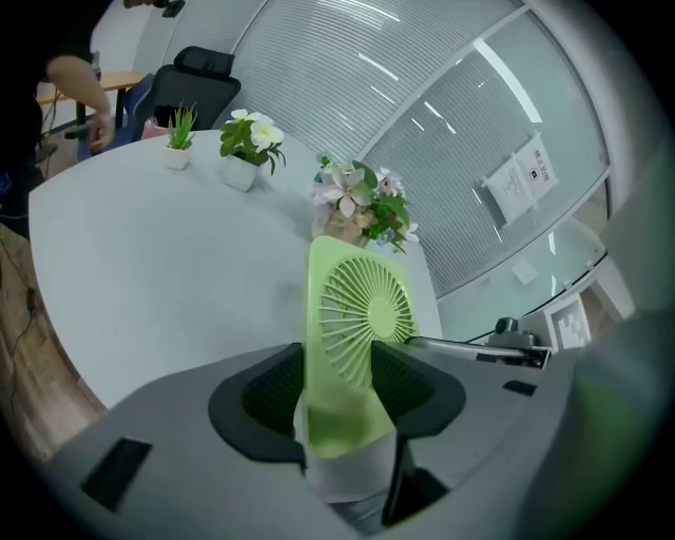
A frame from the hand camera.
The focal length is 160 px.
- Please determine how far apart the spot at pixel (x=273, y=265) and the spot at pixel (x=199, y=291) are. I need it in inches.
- 4.4 inches
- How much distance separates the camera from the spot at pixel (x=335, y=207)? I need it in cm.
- 25.0 centimeters
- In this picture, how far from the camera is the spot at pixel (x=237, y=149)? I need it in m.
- 0.215 meters
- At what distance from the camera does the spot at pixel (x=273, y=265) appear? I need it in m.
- 0.241 meters
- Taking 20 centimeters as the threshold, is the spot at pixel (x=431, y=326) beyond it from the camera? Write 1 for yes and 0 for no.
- 1
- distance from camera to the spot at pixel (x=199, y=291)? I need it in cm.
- 15.7 centimeters
